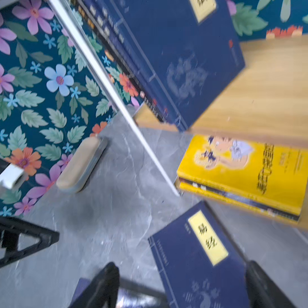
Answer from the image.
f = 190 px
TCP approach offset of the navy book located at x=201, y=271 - 0.143 meters.
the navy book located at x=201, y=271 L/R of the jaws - Right.
